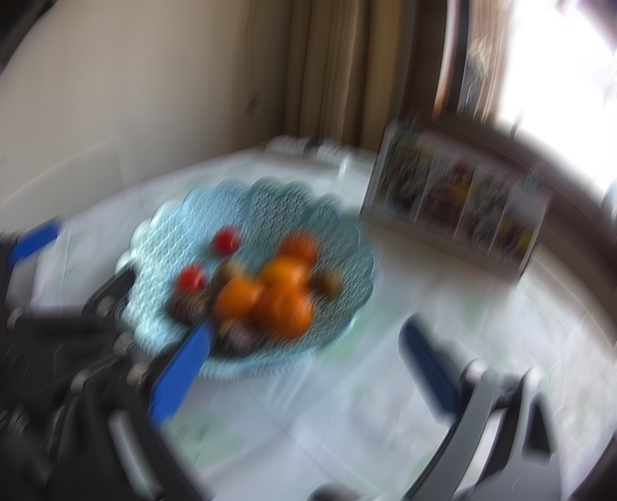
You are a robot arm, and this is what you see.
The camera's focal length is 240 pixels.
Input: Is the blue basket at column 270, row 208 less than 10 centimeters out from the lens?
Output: No
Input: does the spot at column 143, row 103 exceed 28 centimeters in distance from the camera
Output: Yes
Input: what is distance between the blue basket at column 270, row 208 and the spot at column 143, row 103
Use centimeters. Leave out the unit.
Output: 59.0
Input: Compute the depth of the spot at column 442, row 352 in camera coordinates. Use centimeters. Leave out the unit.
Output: 7.6
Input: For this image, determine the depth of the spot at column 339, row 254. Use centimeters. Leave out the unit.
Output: 22.2
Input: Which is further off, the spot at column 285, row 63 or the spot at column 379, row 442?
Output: spot at column 285, row 63
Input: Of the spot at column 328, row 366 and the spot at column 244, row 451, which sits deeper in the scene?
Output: spot at column 328, row 366
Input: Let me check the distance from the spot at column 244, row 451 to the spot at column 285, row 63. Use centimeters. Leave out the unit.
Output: 97.9
